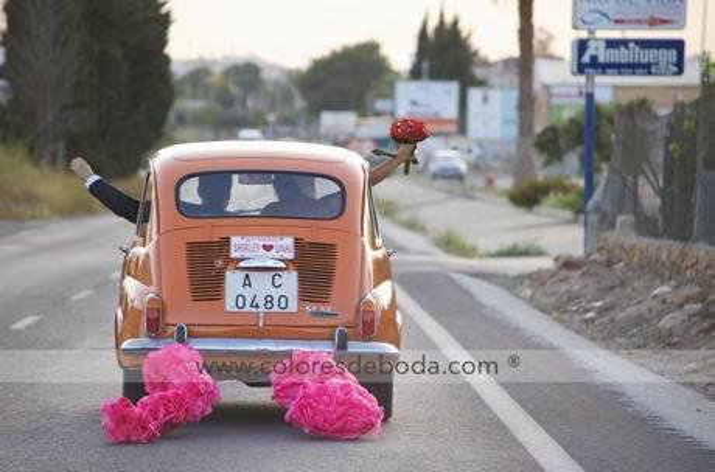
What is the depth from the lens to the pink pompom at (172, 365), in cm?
1062.5
